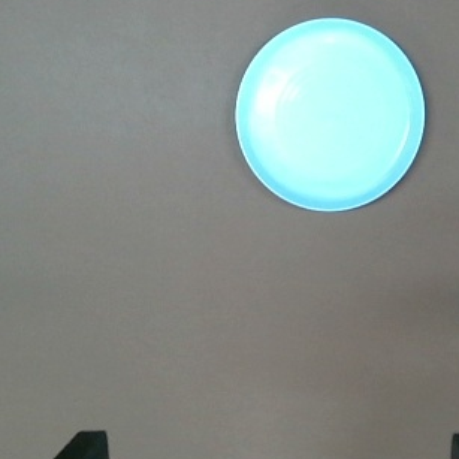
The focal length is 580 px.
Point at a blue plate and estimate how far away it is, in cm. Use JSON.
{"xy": [329, 114], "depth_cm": 57.2}
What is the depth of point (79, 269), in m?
0.630
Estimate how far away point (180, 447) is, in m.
0.662
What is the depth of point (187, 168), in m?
0.601
